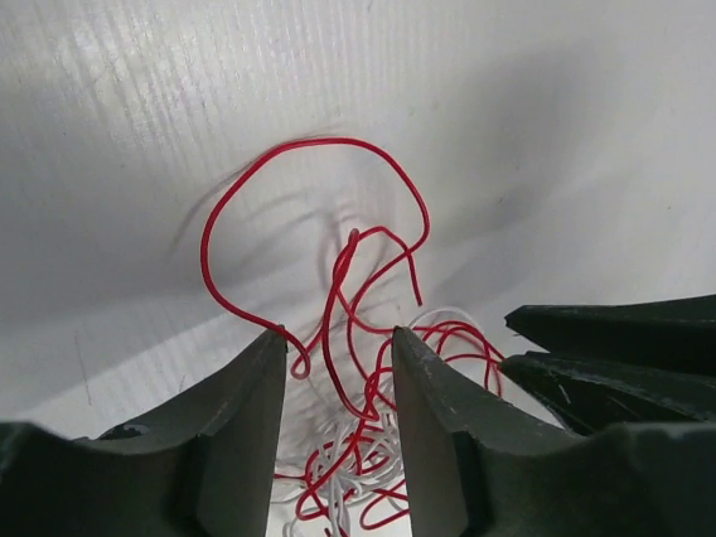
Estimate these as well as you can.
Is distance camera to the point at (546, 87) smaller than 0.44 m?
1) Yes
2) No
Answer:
1
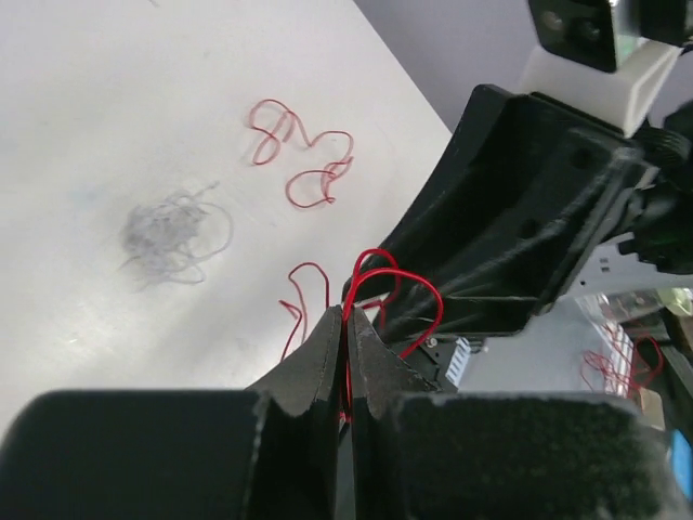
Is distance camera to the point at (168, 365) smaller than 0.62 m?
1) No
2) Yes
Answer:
2
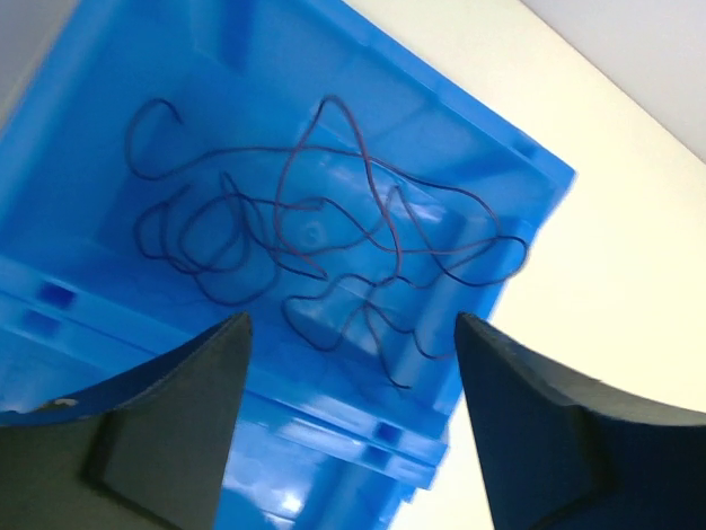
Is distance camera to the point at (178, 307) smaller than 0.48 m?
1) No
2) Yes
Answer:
2
